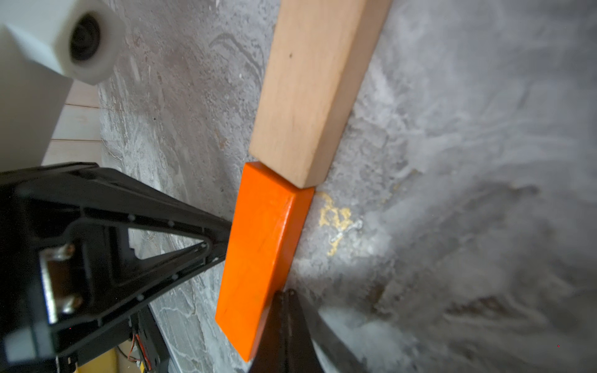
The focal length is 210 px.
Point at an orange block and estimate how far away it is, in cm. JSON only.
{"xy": [272, 204], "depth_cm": 7.6}
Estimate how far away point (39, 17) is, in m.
0.07
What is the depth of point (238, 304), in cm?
9.5
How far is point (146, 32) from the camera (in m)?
0.17
